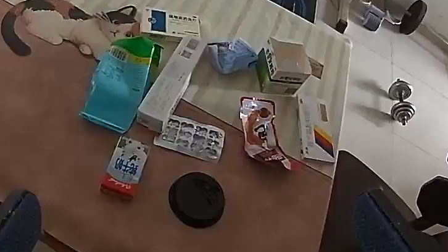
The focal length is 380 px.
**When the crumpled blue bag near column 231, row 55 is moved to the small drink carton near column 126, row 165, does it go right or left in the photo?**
Left

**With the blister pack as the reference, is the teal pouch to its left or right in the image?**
Left

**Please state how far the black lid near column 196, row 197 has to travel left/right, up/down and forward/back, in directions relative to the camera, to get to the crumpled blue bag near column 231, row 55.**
0.068 metres right; 0.222 metres up; 0.177 metres forward

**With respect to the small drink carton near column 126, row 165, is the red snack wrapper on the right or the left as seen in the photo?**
Right

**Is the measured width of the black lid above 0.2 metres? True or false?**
False

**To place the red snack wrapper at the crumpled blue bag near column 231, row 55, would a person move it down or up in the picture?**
Up

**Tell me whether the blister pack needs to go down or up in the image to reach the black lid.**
Down

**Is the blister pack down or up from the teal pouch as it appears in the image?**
Down

